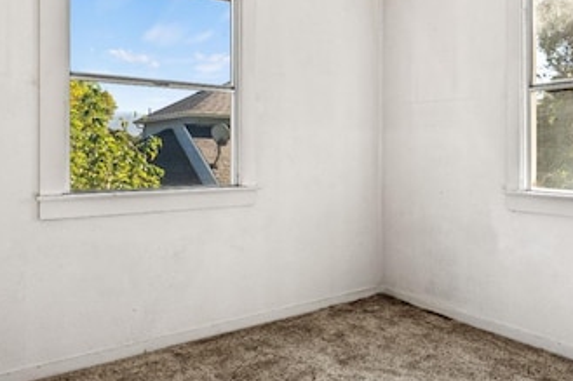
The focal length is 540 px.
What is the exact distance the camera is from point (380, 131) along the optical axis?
13.6 feet

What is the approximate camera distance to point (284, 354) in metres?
3.17

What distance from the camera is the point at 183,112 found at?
3397 millimetres

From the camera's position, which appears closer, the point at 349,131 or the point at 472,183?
the point at 472,183

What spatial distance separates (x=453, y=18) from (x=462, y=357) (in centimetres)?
216

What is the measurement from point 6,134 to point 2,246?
1.77 feet

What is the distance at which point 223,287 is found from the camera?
3.56 metres

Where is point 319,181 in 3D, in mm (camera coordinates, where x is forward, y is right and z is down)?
(3907, 253, -67)

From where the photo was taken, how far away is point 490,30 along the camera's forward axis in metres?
3.19

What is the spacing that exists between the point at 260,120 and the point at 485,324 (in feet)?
6.47

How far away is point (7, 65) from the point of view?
2.86 m

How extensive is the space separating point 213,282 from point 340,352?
917 mm

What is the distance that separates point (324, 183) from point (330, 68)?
837mm

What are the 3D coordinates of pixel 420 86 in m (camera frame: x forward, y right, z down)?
(3.74, 0.97, -0.75)

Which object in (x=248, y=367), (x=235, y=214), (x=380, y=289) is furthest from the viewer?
(x=380, y=289)

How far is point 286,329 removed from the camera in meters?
3.56

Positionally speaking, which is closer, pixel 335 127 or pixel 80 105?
pixel 80 105

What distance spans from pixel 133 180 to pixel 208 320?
3.21 ft

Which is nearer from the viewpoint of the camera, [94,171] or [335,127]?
[94,171]

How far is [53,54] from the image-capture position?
2951mm

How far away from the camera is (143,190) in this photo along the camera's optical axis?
3272 millimetres

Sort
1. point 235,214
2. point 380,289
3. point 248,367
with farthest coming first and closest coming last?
point 380,289, point 235,214, point 248,367

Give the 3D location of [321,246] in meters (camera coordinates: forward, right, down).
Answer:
(3.94, 0.27, 0.40)
